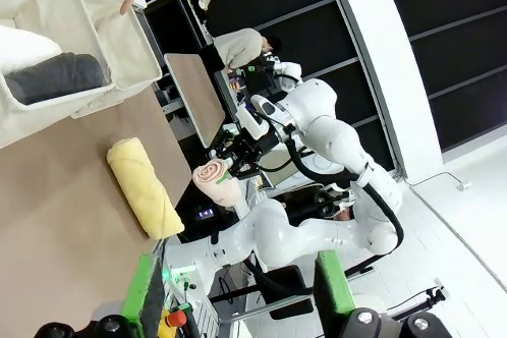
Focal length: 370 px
Prompt: Length of the yellow towel @ (148,198)?
Response: ~214mm.

Prompt: What's the grasp width for the yellow towel @ (148,198)?
Response: ~74mm.

Prompt: So how far away from us is the yellow towel @ (148,198) in this picture?
Response: ~715mm.

Prompt: Please report the distance between the lens and the dark grey towel @ (66,74).
Response: ~462mm.

